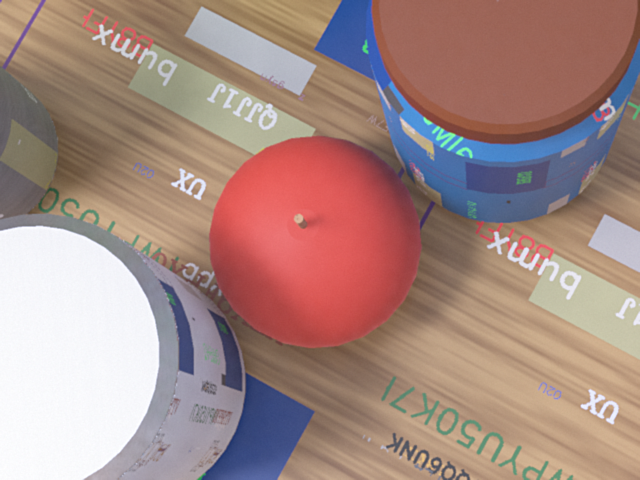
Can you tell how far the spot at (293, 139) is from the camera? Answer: About 16.7 inches.
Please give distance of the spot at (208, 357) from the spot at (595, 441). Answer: They're about 5.1 inches apart.
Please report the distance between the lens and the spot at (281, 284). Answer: 15.9 inches, roughly.
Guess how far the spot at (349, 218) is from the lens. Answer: Roughly 15.9 inches.
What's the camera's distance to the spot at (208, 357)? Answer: Approximately 15.4 inches.
